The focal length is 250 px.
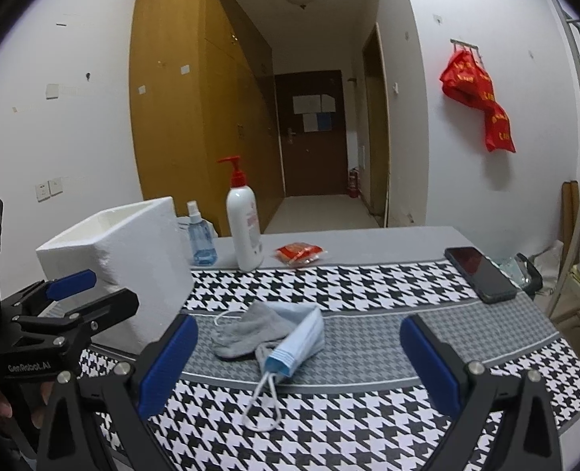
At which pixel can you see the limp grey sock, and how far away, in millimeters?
[246,331], 259 millimeters

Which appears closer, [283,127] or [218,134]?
[218,134]

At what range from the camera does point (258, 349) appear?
229mm

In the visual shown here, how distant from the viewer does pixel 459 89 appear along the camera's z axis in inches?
33.38

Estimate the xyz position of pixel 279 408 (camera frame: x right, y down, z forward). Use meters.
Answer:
(-0.011, 0.159, 0.185)

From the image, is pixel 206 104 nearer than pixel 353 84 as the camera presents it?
Yes

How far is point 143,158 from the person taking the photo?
142.3 cm

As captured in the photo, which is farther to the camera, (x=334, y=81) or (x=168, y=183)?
(x=334, y=81)

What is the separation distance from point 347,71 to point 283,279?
3850 millimetres

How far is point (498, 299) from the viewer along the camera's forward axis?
0.25 meters

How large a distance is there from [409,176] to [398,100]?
0.58 meters

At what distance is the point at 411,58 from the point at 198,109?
1313 millimetres

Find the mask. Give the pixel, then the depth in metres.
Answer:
(298, 343), 0.205 metres

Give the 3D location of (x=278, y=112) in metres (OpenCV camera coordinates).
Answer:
(-0.199, -1.938, 3.500)

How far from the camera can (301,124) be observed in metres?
3.53

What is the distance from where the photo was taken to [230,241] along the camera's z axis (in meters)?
0.57

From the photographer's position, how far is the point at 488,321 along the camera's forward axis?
0.23 meters

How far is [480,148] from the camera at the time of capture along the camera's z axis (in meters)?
1.01

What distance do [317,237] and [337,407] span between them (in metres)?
0.39
